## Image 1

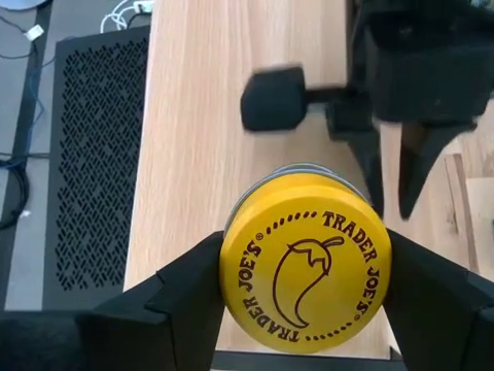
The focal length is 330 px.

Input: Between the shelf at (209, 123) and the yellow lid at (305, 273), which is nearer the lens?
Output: the yellow lid
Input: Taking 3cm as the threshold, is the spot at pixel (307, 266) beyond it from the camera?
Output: yep
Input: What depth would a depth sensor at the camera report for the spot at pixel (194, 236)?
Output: 26.1cm
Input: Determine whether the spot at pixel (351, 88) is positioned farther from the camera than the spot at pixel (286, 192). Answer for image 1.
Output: yep
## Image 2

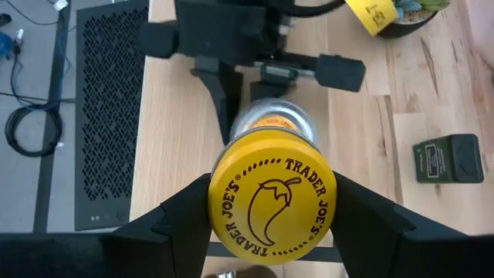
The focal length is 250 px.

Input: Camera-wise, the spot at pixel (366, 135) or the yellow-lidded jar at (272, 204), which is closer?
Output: the yellow-lidded jar at (272, 204)
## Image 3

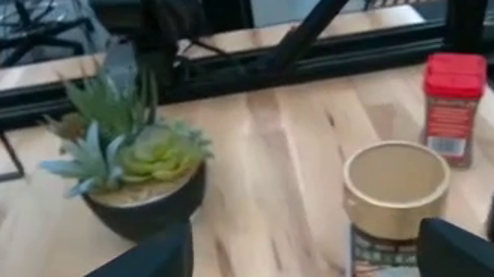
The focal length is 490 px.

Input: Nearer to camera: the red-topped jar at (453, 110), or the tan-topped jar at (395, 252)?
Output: the tan-topped jar
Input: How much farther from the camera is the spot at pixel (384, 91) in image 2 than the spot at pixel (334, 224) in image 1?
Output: 30.9cm
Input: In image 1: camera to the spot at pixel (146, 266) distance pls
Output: 26.2cm
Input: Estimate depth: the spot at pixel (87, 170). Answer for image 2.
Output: 60.5cm
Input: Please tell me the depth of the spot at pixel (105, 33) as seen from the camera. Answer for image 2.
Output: 66.2cm
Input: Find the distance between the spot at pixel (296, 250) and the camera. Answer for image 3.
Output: 37.5cm
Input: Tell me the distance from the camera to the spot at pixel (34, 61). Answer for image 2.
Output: 133.5cm
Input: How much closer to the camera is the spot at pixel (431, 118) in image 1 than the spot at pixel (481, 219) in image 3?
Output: 23.3cm
